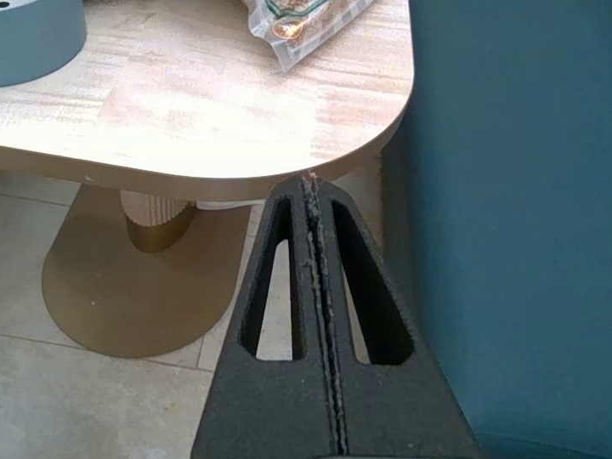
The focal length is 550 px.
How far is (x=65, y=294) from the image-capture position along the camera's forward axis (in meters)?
1.085

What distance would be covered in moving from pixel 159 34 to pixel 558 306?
0.546m

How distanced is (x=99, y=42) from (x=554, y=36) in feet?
3.164

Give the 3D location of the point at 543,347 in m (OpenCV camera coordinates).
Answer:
(0.261, 0.130, 0.633)

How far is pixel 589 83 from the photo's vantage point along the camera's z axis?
98.7 centimetres

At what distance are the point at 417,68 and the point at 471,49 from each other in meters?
0.129

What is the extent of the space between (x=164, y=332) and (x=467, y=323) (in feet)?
2.156

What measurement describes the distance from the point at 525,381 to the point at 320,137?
409 millimetres

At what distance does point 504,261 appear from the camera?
2.306 ft

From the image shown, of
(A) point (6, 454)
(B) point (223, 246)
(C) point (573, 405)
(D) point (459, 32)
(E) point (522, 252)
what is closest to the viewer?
(C) point (573, 405)

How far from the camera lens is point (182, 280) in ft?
3.831

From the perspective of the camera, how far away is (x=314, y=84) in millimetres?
371

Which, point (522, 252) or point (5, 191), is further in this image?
point (5, 191)

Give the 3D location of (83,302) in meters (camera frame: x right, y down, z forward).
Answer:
(-0.458, 0.149, 1.087)

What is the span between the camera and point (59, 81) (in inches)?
13.22

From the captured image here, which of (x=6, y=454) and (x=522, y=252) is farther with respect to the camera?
(x=6, y=454)

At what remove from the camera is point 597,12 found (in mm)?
1160

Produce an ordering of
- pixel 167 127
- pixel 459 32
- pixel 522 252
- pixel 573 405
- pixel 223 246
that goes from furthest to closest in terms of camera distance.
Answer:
pixel 223 246 → pixel 459 32 → pixel 522 252 → pixel 573 405 → pixel 167 127

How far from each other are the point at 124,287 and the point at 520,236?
2.552ft

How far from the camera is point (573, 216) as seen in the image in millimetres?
772

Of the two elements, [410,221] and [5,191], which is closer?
[410,221]

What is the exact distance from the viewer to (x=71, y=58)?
0.349m

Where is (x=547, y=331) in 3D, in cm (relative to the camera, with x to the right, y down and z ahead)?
(27.2, 11.6, 64.7)
